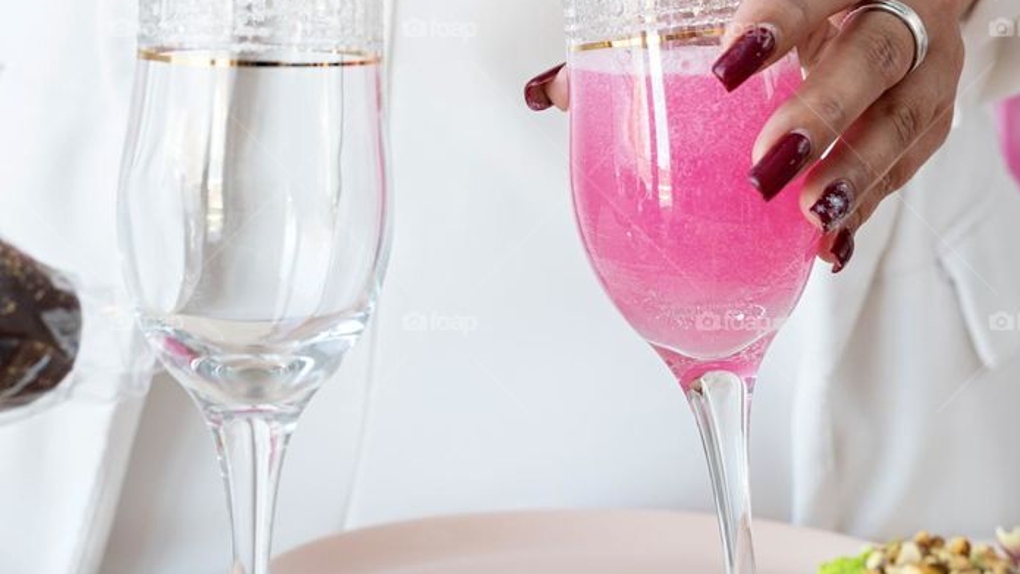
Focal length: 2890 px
What's the pink drink in glass at (686, 203)'s width? (Unit: cm) Just the number. -> 5.2
Along its longest axis, how long is the pink drink in glass at (686, 203)? (Unit: cm) Just the number. -> 8.5
